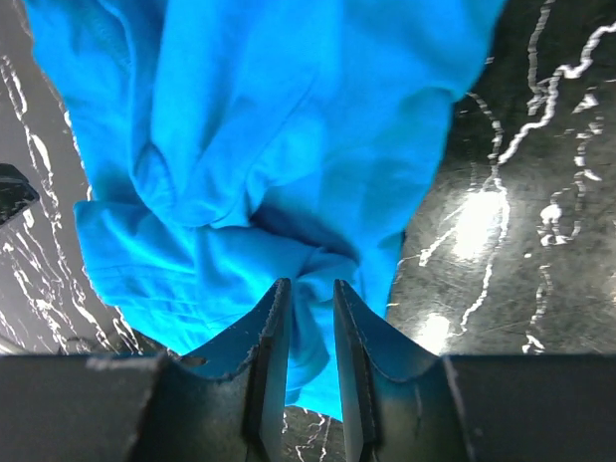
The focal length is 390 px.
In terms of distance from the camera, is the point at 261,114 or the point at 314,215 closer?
the point at 261,114

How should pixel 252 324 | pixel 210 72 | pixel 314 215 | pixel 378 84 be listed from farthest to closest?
pixel 314 215 → pixel 210 72 → pixel 378 84 → pixel 252 324

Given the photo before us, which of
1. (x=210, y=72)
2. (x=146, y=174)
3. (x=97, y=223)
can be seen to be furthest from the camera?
(x=97, y=223)

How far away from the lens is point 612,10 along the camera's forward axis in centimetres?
11.3

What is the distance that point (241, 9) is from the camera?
0.136 metres

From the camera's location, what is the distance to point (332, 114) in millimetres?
133

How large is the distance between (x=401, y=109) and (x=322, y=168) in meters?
0.046

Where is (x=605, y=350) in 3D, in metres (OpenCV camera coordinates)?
(0.133, 0.053, 0.168)

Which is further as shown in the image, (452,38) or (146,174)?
(146,174)

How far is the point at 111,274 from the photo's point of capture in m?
0.233

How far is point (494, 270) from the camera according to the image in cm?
17.2

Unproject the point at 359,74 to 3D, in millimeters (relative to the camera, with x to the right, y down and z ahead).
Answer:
(17, -50, 125)

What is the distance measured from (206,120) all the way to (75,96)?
0.097 metres

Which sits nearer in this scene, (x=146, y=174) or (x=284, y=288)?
(x=284, y=288)

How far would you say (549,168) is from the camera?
14.1 cm

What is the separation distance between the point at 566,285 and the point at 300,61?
142mm

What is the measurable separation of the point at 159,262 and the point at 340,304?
138 mm

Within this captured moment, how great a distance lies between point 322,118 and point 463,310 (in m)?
0.120

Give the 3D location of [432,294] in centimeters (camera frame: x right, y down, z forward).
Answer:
(6.3, 3.2, 19.4)

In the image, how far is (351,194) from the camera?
16.5cm

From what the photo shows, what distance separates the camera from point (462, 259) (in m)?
0.177

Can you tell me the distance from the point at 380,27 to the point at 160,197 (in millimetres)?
139

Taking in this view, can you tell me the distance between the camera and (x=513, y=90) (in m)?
0.134
